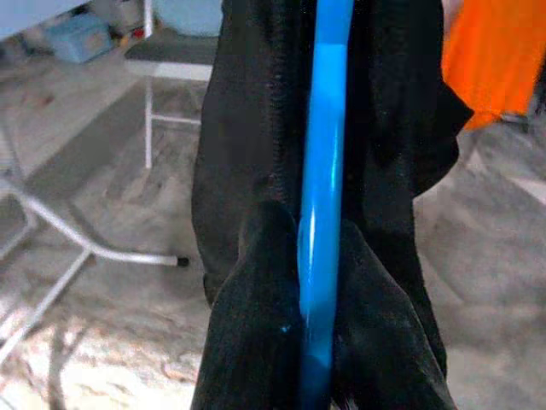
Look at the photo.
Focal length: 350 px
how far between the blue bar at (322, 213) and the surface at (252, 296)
0.020 m
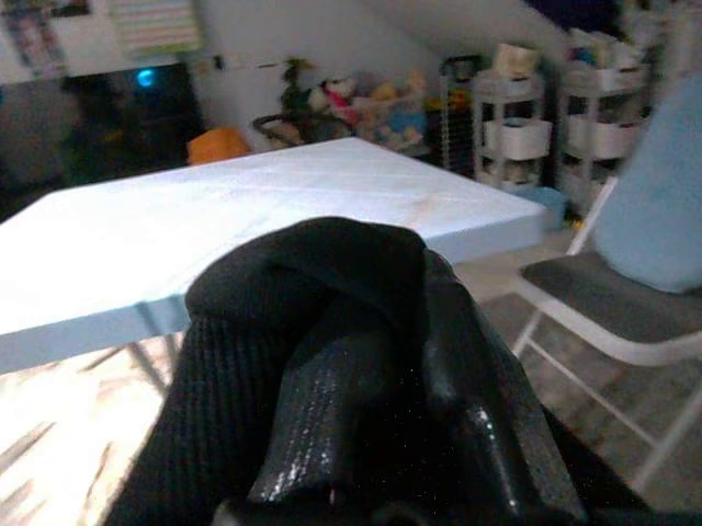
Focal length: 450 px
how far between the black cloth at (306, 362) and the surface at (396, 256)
0.024 m
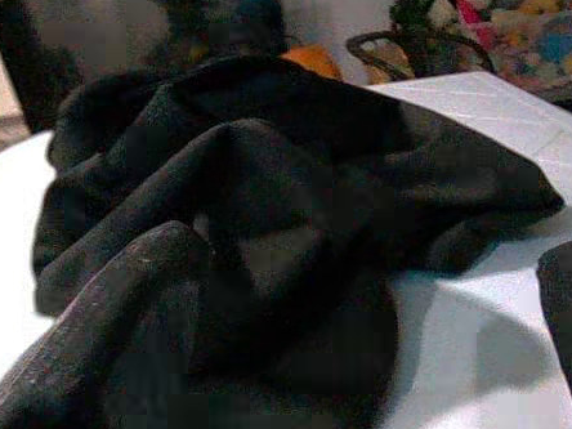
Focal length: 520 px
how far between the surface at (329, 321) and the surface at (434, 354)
0.049 m
